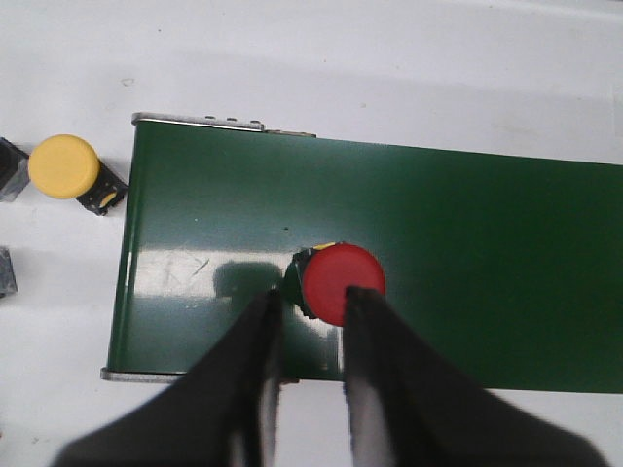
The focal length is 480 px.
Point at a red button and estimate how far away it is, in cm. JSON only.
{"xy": [343, 265], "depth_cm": 17.0}
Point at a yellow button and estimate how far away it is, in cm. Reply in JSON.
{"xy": [63, 164], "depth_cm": 27.6}
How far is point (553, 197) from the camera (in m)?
0.313
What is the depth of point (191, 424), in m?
0.063
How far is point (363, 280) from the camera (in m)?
0.171
